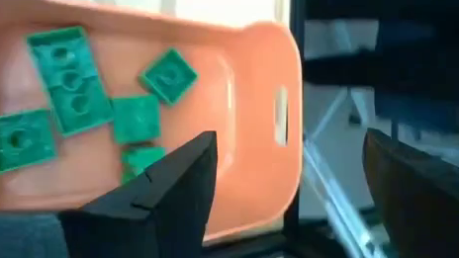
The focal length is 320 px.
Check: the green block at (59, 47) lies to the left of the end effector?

Yes

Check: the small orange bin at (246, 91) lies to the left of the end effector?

Yes

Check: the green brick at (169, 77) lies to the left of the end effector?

Yes

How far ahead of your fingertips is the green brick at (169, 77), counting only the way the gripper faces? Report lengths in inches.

5.4 inches

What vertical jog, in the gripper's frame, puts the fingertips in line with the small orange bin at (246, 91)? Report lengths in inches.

Down by 1.6 inches

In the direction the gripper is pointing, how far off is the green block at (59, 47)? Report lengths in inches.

3.8 inches

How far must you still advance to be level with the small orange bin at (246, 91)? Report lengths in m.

0.167 metres

